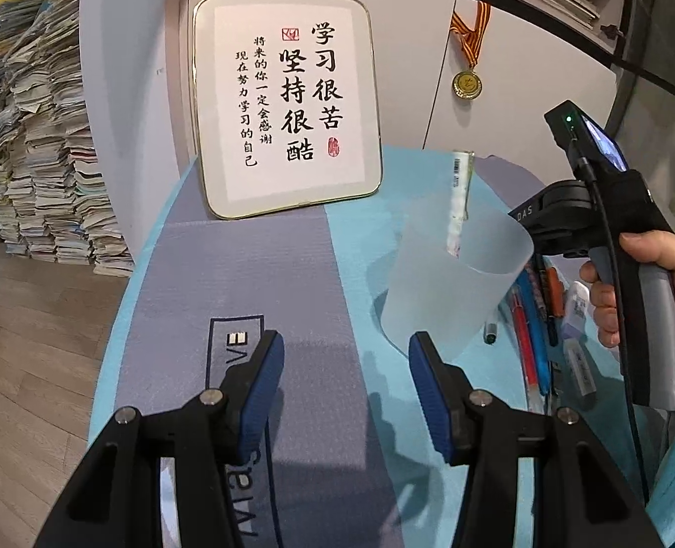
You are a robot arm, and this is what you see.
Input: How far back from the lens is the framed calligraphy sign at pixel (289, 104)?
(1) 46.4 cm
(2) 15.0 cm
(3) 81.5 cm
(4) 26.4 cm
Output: 4
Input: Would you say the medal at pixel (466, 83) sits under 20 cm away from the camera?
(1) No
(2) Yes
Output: 1
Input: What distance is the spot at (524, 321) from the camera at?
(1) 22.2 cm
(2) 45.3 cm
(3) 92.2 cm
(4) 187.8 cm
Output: 1
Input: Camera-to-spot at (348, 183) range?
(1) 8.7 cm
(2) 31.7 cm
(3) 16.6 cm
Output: 2
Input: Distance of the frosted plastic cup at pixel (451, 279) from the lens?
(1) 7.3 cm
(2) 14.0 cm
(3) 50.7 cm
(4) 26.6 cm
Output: 2
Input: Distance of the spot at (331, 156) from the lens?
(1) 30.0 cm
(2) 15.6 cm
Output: 1
